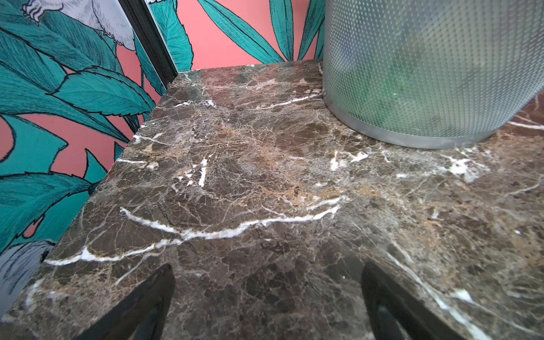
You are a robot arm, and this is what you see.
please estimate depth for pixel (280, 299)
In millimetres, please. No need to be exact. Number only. 140
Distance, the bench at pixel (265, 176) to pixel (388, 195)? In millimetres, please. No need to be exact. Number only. 120
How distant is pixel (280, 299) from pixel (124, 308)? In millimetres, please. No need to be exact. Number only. 105
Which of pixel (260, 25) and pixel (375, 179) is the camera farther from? pixel (260, 25)
